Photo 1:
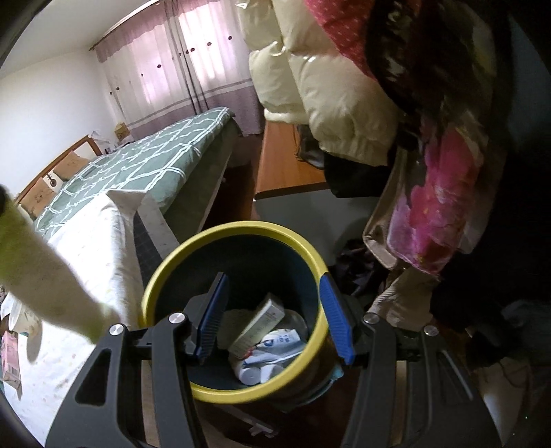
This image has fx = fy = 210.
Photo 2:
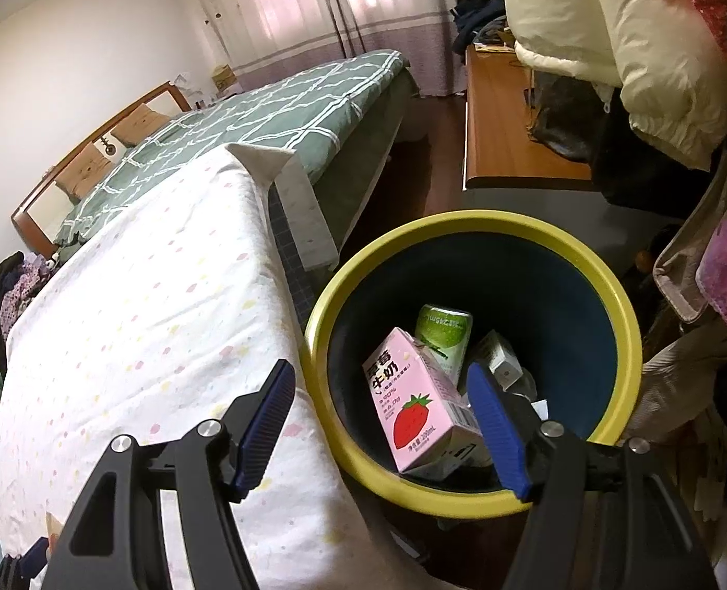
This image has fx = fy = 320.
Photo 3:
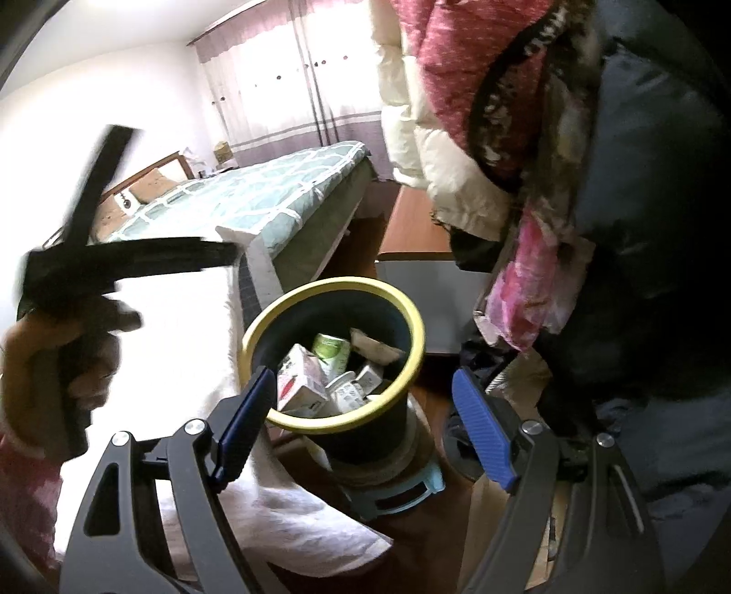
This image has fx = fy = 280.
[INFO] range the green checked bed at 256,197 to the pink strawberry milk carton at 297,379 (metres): 1.340
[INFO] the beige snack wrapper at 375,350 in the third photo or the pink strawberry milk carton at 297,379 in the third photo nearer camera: pink strawberry milk carton
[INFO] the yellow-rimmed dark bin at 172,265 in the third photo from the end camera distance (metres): 0.280
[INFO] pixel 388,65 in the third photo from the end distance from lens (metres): 0.104
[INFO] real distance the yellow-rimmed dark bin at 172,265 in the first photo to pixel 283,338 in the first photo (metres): 0.197
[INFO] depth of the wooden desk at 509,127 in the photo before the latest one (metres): 0.612
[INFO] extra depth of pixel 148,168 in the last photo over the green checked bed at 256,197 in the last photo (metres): 0.729
